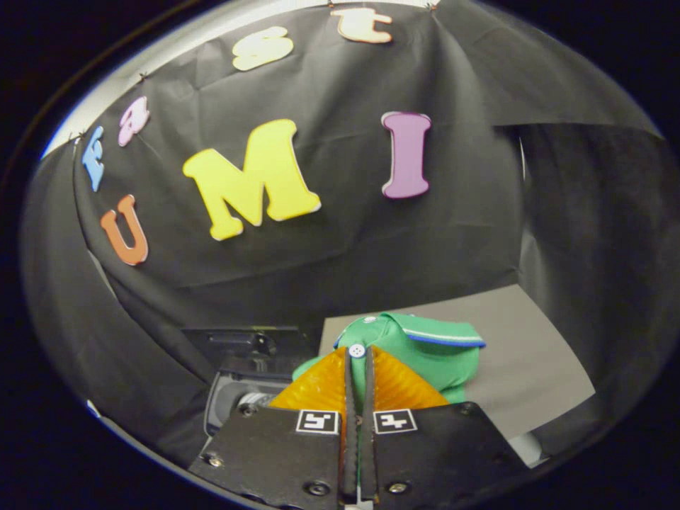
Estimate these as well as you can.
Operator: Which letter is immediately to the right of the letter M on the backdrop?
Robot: The letter I
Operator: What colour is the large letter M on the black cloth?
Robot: Bright yellow
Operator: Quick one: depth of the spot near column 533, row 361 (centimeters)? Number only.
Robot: 18.2
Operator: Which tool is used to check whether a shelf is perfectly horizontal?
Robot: A spirit level
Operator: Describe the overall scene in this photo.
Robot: A wide-angle view shows a gripper in front of a black cloth backdrop decorated with colourful letters. The gripper's fingers meet near a folded piece of fabric with a button, which rests by a grey flat sheet. Dark material covers most of the surroundings.
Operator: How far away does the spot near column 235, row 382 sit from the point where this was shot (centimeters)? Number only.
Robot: 50.1
